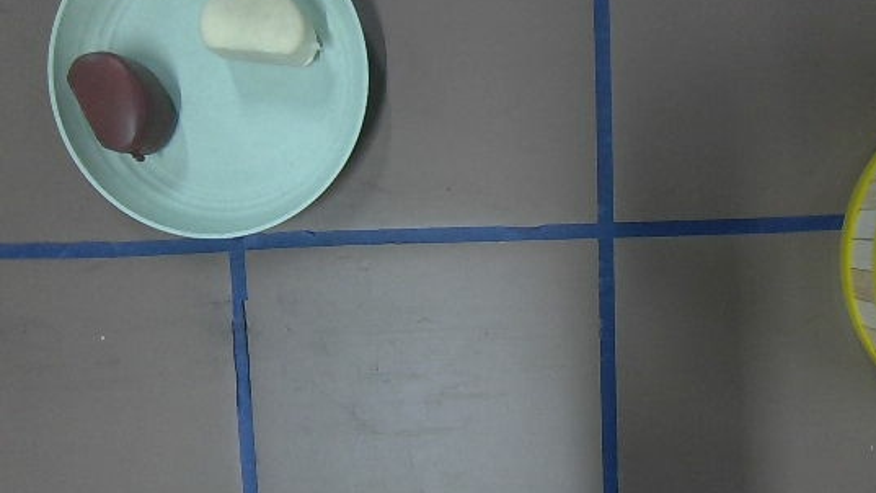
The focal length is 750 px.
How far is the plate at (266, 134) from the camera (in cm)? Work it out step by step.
Actual span ≈ 19.8 cm
Edges: (49, 71), (367, 71)
Span in pixels = 367 - 49 = 318 px
Depth = focal length * actual span / span in pixels = 750 * 19.8 / 318 = 46.7 cm
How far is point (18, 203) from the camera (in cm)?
49.6
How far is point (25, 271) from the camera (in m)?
0.500
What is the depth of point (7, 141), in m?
0.493
